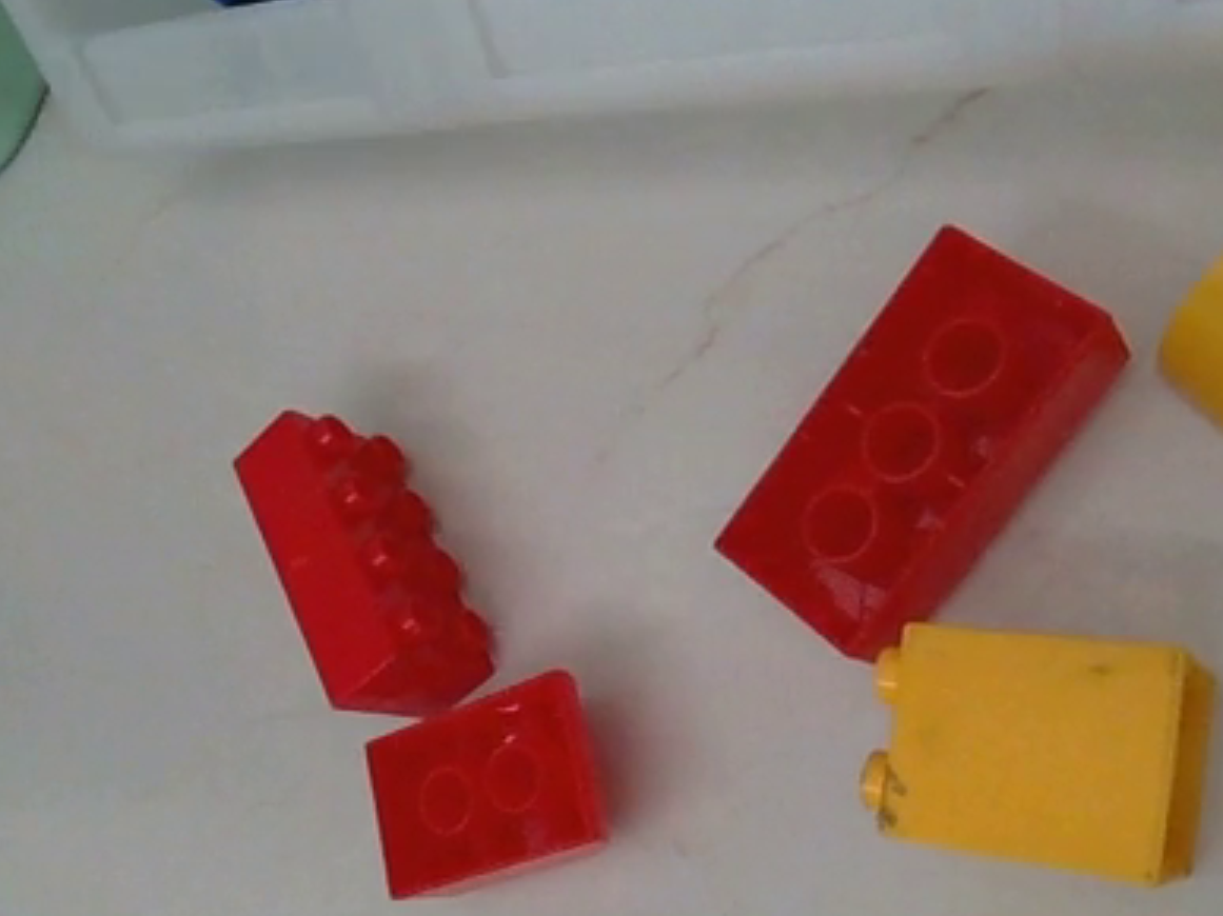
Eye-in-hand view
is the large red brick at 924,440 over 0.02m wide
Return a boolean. true
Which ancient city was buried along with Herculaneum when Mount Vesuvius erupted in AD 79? Pompeii
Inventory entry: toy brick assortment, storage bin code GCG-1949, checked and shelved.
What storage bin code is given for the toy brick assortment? The storage bin code is GCG-1949.
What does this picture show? Red and yellow plastic toy building bricks lie scattered on a pale surface, with part of a white plastic container at the top.
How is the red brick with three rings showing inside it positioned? With its hollow underside showing
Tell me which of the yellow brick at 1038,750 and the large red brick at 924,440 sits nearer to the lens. The yellow brick, it seems.
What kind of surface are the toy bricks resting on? They are on a pale, off-white surface with a thin brownish crack-like line.
